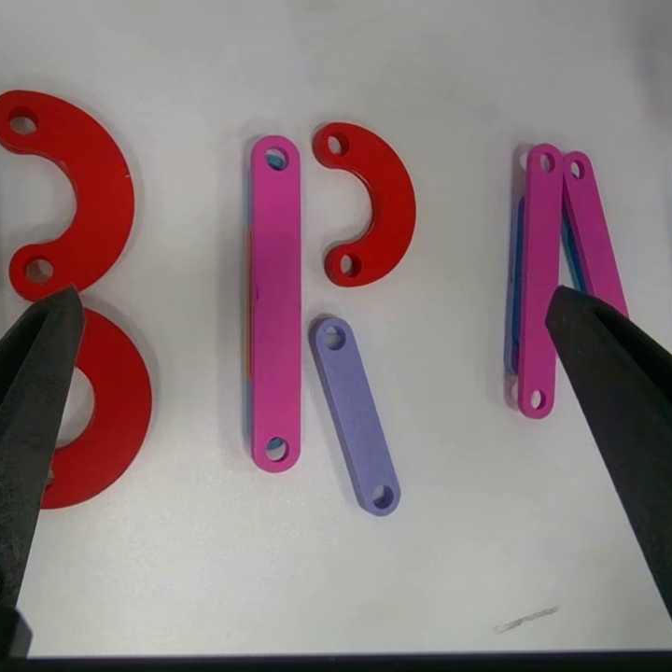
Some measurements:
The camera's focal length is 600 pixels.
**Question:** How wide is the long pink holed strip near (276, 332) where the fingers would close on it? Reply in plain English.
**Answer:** My estimate is 2.0 centimeters.

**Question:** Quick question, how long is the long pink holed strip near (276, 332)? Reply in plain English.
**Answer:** Looks like 13.1 centimeters.

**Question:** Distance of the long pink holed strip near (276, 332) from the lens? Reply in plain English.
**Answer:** Roughly 23.5 centimeters from the viewpoint.

